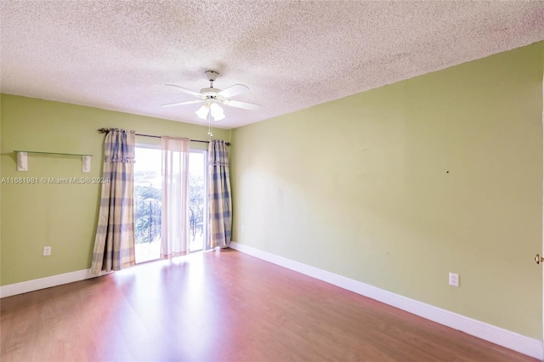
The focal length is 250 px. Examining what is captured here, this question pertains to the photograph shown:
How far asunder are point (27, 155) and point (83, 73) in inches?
62.1

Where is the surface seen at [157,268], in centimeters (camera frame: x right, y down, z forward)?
(-182, 138, 394)

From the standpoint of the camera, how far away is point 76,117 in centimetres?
351

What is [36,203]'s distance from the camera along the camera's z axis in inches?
127

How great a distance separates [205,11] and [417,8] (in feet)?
4.44

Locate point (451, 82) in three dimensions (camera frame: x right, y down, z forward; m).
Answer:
(1.74, -0.95, 2.40)

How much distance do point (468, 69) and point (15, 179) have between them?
5.19 m

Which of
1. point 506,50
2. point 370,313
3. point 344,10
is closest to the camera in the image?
point 344,10

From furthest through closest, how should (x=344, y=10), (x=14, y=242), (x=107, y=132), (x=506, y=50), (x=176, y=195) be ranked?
(x=176, y=195)
(x=107, y=132)
(x=14, y=242)
(x=506, y=50)
(x=344, y=10)

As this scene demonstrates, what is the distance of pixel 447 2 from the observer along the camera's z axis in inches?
60.4

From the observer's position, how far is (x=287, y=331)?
2326 mm

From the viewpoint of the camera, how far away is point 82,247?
11.7ft

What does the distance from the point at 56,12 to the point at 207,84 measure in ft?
4.53

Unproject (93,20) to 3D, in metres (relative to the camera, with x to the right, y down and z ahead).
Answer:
(-1.20, -1.08, 1.67)

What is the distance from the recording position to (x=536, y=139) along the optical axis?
6.47 feet

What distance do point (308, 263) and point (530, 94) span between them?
118 inches

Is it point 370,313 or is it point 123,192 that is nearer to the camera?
point 370,313

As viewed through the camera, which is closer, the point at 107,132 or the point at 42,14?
the point at 42,14

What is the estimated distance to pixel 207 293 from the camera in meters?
3.08

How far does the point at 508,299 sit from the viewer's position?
209cm

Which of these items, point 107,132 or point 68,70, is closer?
point 68,70

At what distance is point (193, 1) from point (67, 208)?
342cm

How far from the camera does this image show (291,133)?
4.00 m
